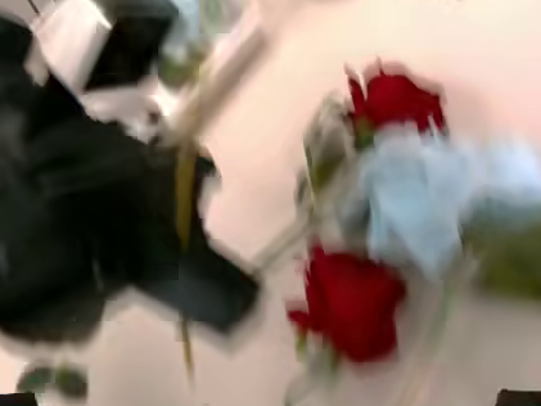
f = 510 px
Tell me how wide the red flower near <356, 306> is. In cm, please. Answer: approximately 6.9 cm
